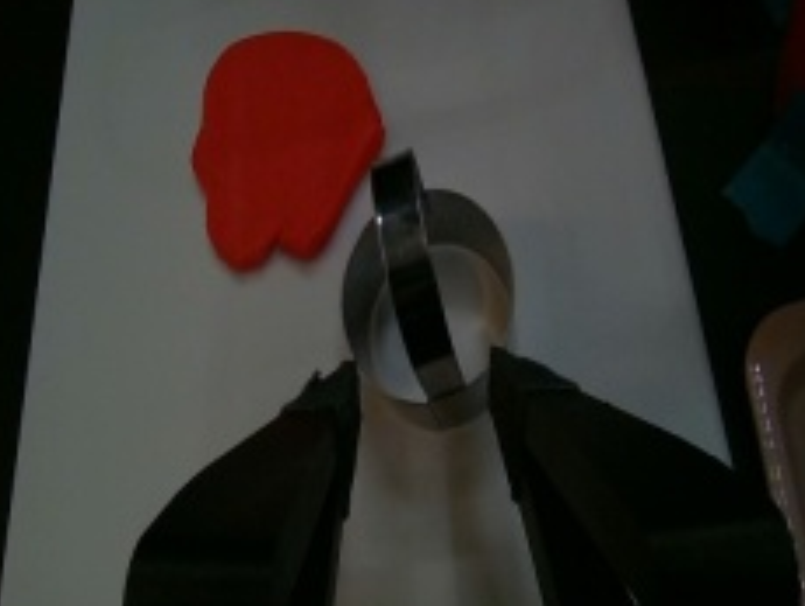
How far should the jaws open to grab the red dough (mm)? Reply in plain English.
Maybe 83 mm.
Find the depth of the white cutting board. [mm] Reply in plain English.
That's 219 mm.
